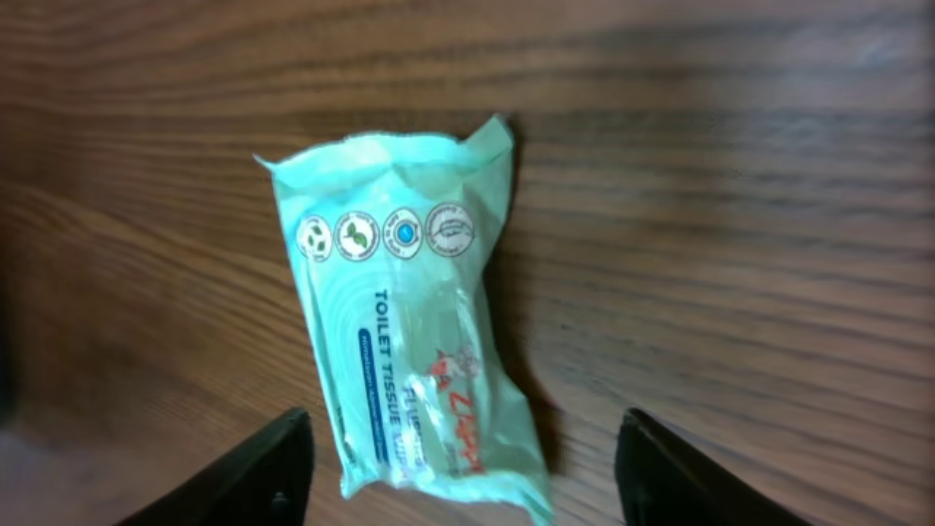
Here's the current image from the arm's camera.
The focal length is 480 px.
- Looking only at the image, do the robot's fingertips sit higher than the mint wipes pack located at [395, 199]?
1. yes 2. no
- 2
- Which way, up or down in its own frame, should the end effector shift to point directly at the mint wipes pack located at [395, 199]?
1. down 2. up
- 2
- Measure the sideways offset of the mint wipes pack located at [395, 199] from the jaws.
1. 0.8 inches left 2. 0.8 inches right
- 1
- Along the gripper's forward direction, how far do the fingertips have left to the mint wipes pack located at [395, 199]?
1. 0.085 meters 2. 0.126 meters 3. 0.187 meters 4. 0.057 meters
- 4
